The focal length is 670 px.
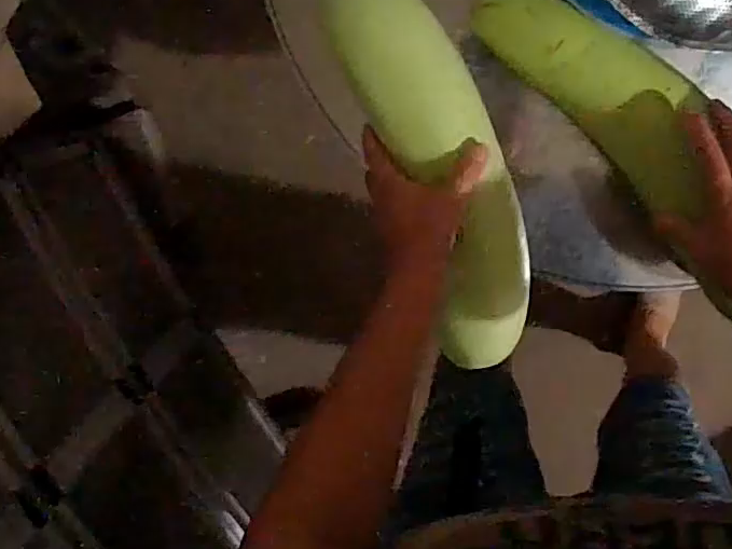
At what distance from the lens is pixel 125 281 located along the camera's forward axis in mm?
1001

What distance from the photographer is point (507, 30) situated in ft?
1.647

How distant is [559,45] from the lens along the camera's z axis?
1.624 feet

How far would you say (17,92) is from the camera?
80.6 cm

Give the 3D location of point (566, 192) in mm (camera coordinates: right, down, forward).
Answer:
(193, -79, 621)

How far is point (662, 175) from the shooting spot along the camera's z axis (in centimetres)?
51.2

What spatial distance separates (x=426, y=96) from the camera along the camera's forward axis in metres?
0.506

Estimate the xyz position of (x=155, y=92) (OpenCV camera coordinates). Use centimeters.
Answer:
(-43.2, -36.0, 126.8)

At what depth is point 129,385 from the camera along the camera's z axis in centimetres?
88.2

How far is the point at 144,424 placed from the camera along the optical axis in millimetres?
859

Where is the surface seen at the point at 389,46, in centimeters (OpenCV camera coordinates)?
(1.6, -17.8, 50.1)

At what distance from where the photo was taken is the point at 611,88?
1.634 feet
